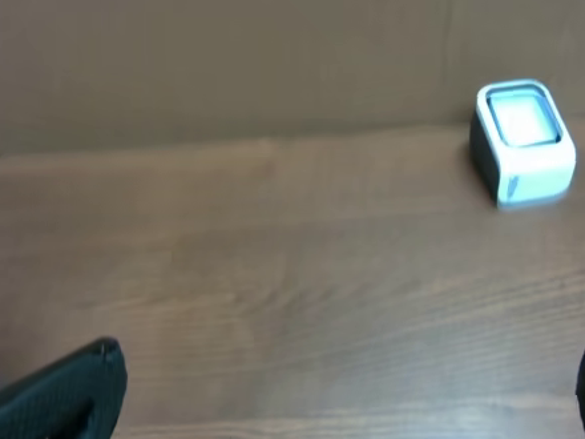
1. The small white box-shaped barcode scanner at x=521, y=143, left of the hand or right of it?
Right.
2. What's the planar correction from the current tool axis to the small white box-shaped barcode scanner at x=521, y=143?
Right: 0.194 m, down: 0.070 m.
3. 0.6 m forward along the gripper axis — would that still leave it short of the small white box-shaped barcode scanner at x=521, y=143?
No.
